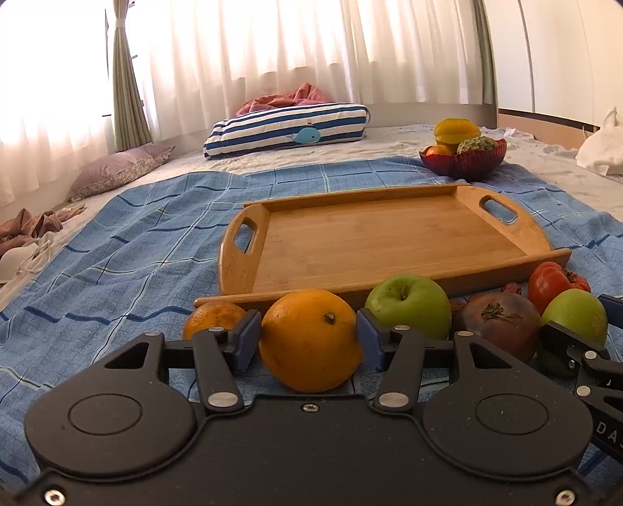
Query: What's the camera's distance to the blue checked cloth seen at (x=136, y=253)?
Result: 380 millimetres
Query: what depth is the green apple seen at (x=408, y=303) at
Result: 171 millimetres
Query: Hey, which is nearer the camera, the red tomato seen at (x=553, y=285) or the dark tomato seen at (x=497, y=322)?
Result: The dark tomato
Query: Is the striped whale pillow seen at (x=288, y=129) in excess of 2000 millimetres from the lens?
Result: No
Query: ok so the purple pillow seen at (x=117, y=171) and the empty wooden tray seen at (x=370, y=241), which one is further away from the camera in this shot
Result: The purple pillow
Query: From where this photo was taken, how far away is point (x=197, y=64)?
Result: 1427 millimetres
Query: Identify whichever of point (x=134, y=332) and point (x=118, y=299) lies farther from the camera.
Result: Point (x=118, y=299)
